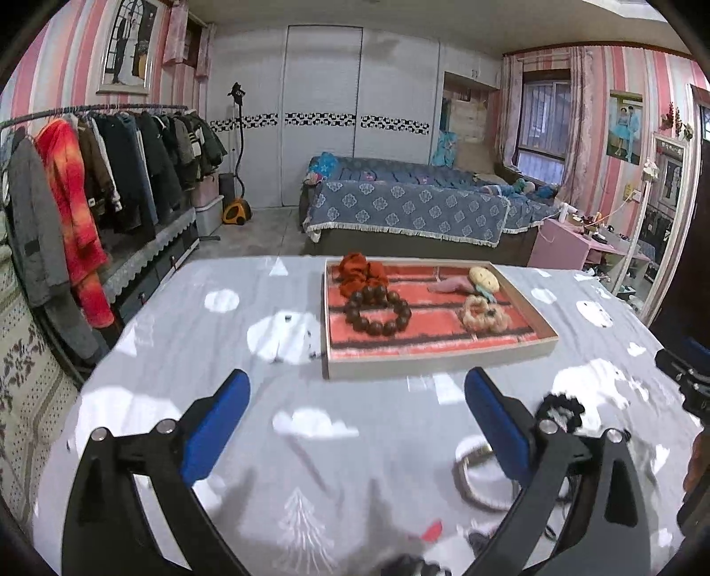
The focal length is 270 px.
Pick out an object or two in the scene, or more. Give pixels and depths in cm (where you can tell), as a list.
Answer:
- cream scrunchie [483,313]: 39.0 cm
- dark wooden bead bracelet [377,310]
- silver bangle [479,479]
- bed [413,208]: 160.0 cm
- shallow tray [439,360]: 29.9 cm
- orange scrunchie [360,271]: 44.1 cm

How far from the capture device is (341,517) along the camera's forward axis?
0.166 meters

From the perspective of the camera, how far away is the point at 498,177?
9.967 ft

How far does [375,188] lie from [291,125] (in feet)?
7.361

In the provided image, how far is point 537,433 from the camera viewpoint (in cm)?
5.9

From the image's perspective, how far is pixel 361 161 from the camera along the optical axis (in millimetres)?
3036

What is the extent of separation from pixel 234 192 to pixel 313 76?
1.767 metres

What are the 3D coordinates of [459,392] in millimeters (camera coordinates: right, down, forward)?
(121, 119, 288)

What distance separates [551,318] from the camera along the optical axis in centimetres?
41.1

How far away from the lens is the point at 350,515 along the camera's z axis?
0.552 feet

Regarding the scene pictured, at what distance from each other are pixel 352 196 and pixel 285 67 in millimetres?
2559

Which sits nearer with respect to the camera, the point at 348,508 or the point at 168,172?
the point at 348,508

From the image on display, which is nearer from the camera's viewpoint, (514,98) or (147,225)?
(147,225)

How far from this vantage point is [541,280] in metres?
0.535

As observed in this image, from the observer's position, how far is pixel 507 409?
0.239ft

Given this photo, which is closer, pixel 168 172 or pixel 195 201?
pixel 168 172

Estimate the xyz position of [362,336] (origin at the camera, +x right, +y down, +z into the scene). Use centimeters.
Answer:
(0.9, 6.1, 36.4)

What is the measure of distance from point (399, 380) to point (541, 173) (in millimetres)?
3611
